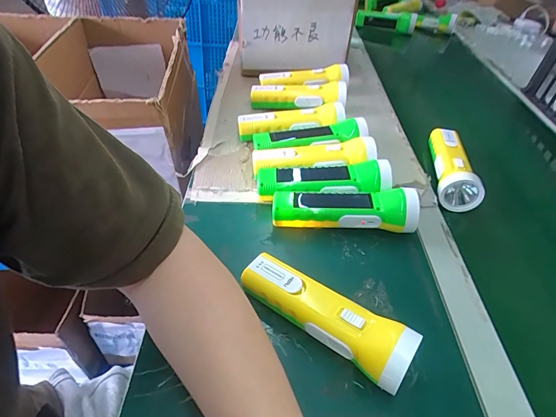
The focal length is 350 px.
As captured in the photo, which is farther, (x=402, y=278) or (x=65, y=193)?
(x=402, y=278)

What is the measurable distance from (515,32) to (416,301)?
116.8 centimetres

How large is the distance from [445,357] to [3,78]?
1.296ft

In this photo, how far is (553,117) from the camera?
0.653 meters

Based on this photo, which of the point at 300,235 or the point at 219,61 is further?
the point at 219,61

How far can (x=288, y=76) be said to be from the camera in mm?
663

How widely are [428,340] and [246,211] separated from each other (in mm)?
246

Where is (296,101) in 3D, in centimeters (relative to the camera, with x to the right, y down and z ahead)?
(3.3, -19.0, 62.5)

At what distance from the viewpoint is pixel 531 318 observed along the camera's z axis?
507 millimetres

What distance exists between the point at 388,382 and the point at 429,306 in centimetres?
10.9

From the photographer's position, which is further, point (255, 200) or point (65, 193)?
point (255, 200)

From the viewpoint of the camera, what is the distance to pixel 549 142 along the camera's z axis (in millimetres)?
666

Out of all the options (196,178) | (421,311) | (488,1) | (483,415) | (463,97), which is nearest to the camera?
(483,415)

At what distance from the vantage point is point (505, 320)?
1.731 feet

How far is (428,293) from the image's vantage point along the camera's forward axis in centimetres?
36.7

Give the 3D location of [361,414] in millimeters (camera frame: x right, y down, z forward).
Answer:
(67, 166, 285)

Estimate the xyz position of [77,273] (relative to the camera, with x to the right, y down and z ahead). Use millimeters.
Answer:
(-146, 47, 257)

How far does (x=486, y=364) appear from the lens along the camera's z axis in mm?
322

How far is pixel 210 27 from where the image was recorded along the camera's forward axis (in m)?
1.286

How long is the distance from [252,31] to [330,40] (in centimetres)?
15.0

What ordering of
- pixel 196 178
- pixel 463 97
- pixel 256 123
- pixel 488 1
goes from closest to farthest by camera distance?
pixel 196 178, pixel 256 123, pixel 463 97, pixel 488 1

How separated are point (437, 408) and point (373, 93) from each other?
56.9 cm

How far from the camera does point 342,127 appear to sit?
511 mm
